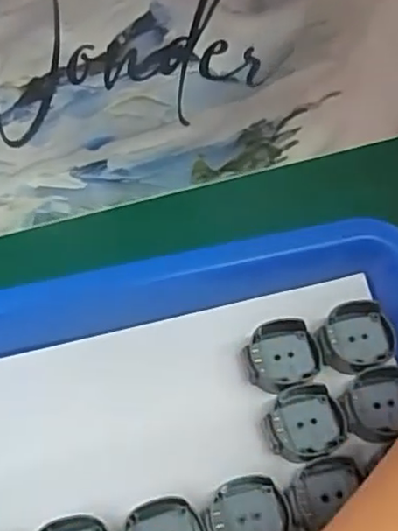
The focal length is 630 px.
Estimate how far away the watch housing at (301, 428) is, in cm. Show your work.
Edge pixels: (266, 423), (345, 424)
Real span ≈ 2.8 cm
Span in pixels = √((345 - 266)² + (424 - 423)²) = 79 px
Depth = focal length · real span / span in pixels = 630 · 2.8 / 79 = 22.3 cm
